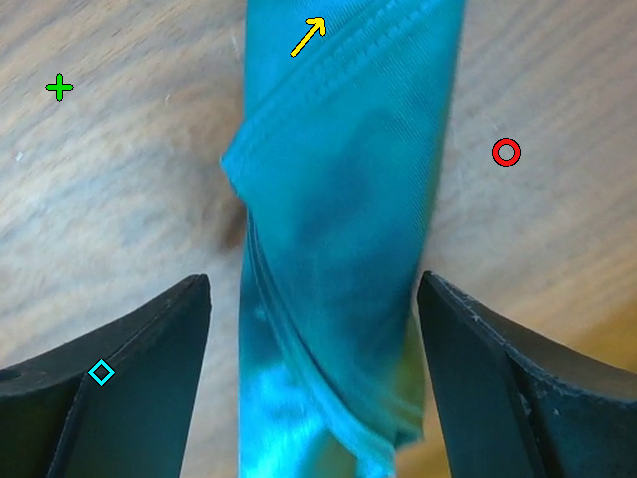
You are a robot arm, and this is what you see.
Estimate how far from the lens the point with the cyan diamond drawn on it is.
The point with the cyan diamond drawn on it sits about 7.9 cm away.
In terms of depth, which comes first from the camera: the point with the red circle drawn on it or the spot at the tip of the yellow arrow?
The nearer one is the spot at the tip of the yellow arrow.
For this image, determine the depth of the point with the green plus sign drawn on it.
It's 13.9 cm away.
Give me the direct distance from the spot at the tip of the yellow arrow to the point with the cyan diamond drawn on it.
About 9.3 cm, straight-line.
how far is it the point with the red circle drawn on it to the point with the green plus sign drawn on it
Straight line: 13.3 cm.
